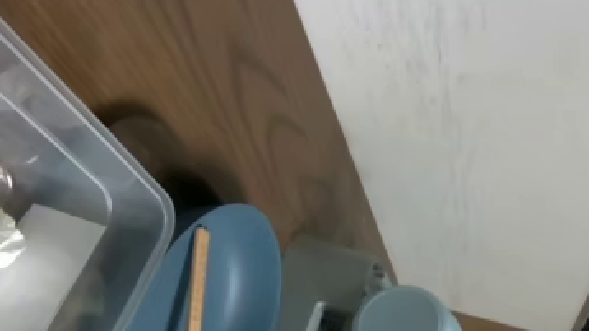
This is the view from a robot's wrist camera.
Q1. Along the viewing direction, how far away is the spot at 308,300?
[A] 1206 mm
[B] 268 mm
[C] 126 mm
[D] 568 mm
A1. D

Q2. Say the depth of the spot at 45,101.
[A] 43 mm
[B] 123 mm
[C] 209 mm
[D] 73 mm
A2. C

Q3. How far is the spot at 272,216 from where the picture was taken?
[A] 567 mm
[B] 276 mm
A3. A

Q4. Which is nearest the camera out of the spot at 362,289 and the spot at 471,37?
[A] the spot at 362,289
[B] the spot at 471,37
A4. B

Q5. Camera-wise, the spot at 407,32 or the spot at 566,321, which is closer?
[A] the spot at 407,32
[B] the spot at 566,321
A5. A

